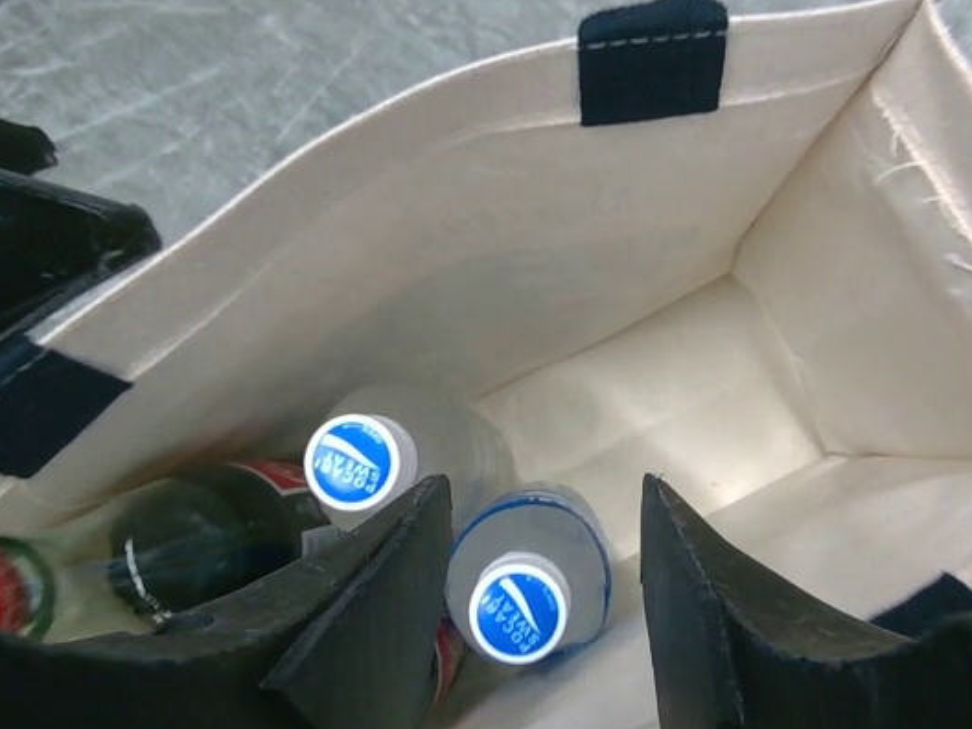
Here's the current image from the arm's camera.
Q1. A hand reaching in from which edge of the photo is less likely to knock the canvas bag at (814, 300), right or left?
A1. Left.

Q2. Turning the photo upside down by spinning it 180 degrees, on which side would the canvas bag at (814, 300) appear, right or left?
A2. Left.

